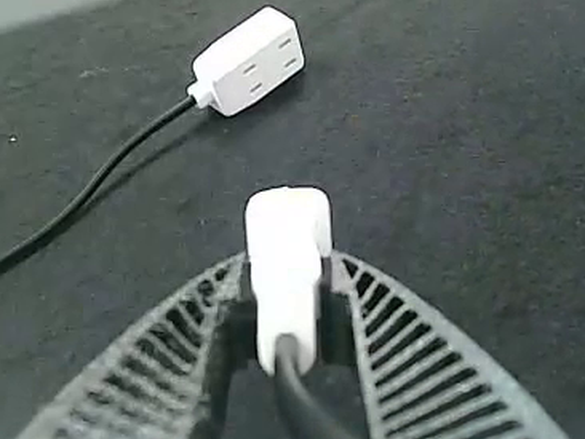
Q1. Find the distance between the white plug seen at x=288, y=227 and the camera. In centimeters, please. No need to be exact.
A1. Estimated at 12cm.

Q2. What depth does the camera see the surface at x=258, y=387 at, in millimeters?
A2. 242mm or so.

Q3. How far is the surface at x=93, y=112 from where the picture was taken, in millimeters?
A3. The depth is 361mm.

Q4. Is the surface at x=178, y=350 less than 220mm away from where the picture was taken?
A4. yes

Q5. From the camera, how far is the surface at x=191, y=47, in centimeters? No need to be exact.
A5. Estimated at 38cm.

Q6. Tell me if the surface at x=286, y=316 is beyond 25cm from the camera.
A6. no

